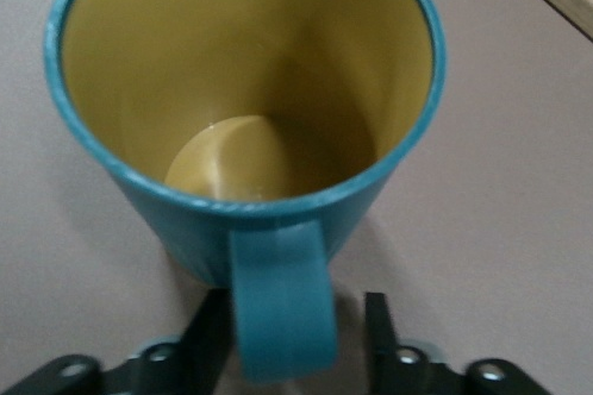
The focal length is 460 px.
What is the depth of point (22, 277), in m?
0.156
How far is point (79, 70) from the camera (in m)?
0.101
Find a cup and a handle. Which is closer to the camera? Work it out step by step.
Cup: pixel (244, 52), depth ≈ 15.6 cm
Handle: pixel (281, 280), depth ≈ 8.8 cm
Comparison: 8.8 < 15.6
Closer to the camera: handle
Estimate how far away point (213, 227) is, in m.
0.088
